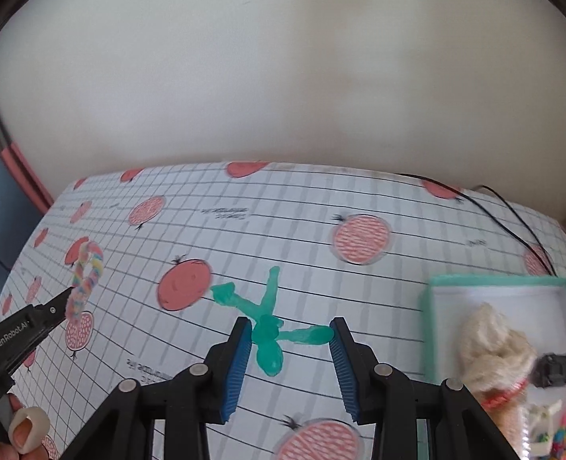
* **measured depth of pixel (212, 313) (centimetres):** 22.2
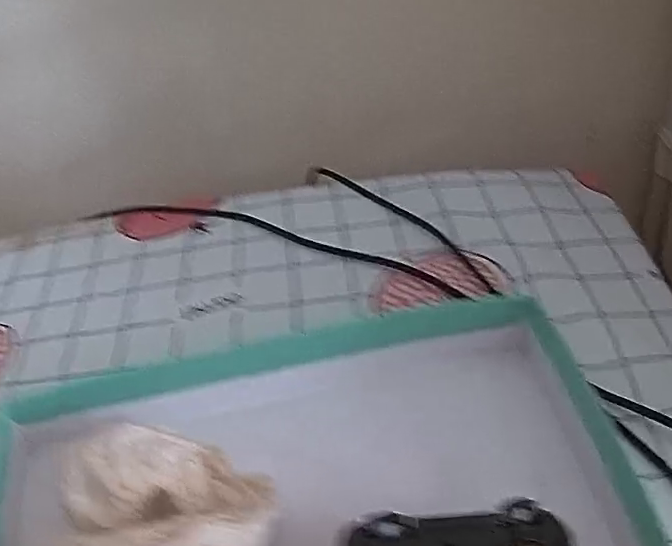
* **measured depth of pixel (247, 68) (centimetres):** 40.0
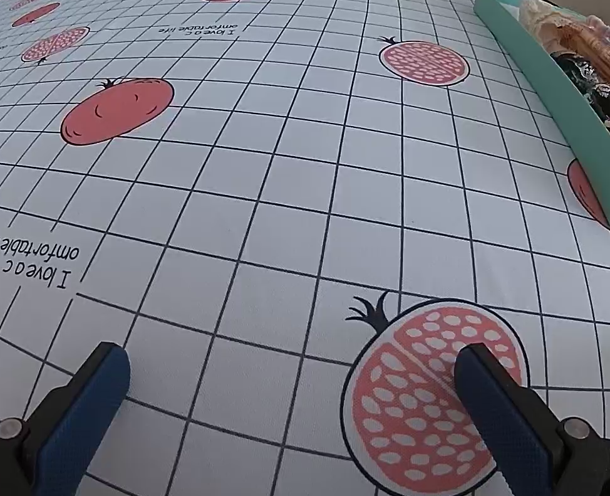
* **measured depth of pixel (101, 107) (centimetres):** 19.6
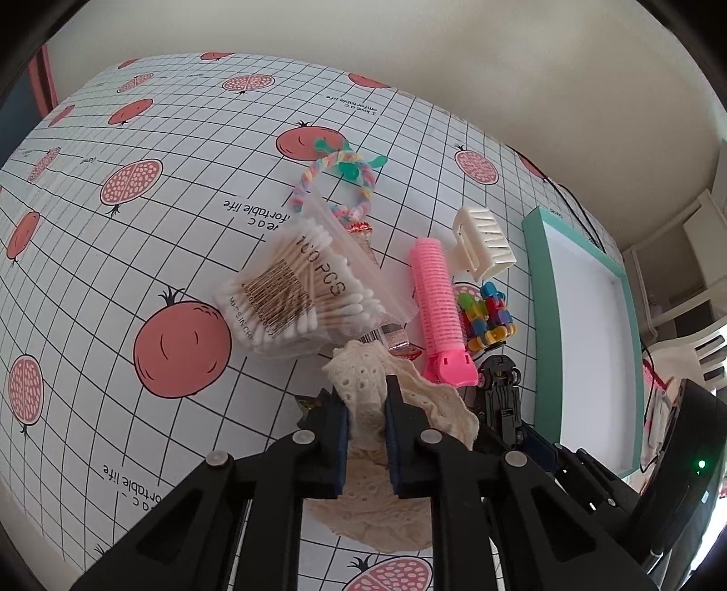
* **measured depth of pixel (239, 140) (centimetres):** 21.4
